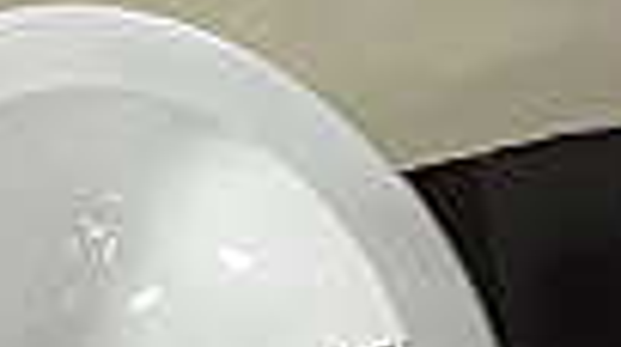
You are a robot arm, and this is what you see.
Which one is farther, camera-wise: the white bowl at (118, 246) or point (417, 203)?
The white bowl at (118, 246)

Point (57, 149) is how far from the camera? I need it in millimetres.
178 mm

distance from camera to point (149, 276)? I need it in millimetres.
197 mm

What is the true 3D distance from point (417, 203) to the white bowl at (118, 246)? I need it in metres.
0.114 m

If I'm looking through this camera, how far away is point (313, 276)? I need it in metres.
0.169 m

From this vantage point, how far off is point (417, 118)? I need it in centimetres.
83.0 cm

